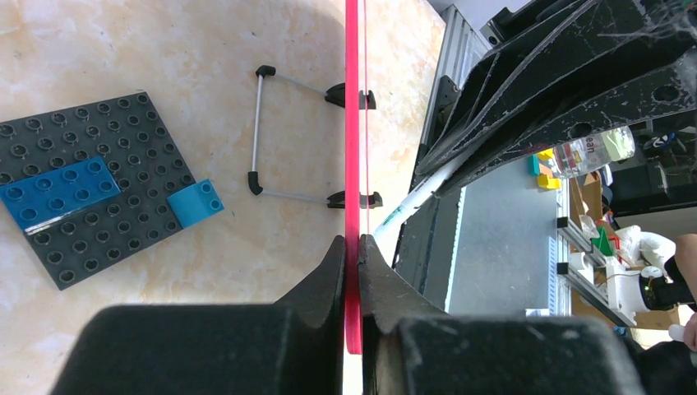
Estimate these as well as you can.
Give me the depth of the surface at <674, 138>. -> That's 358 cm.
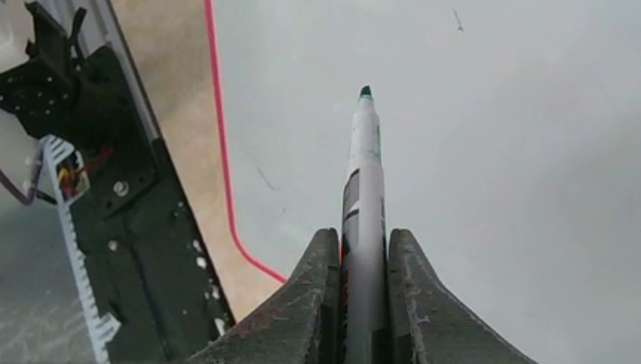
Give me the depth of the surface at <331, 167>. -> That's 38 cm.
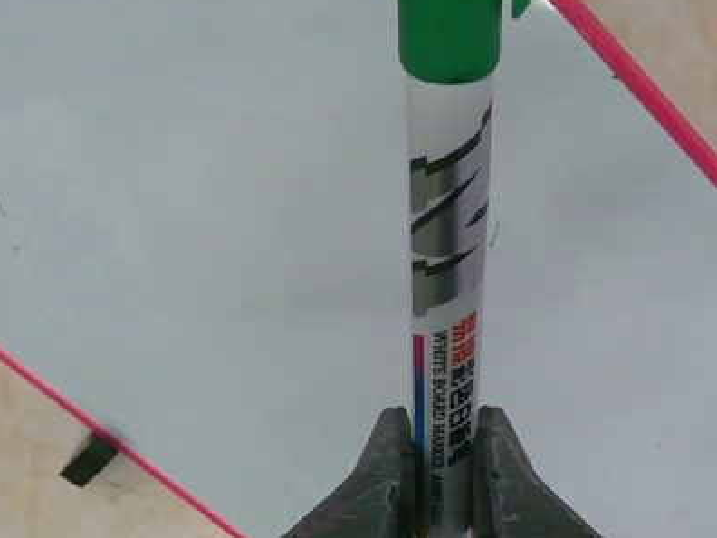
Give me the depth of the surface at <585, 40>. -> That's 21 cm.
